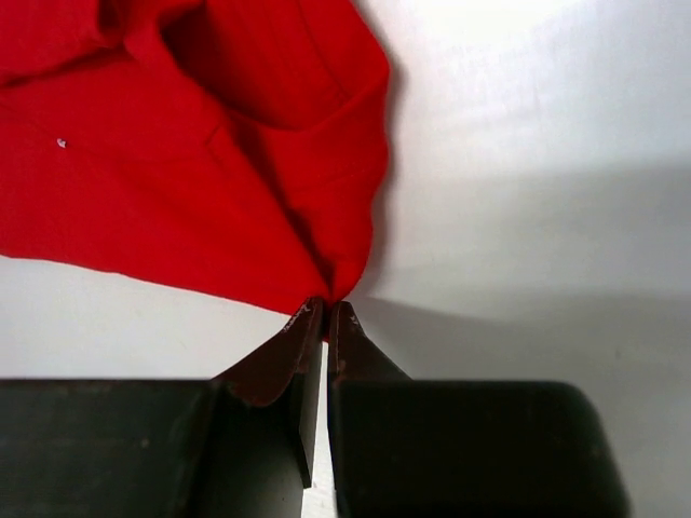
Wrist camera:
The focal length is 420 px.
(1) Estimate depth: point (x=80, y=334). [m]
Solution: It's about 0.303 m away.
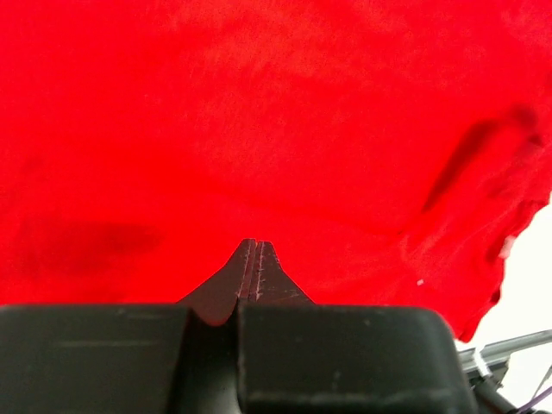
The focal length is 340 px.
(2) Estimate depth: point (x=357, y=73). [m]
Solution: It's about 0.247 m away.
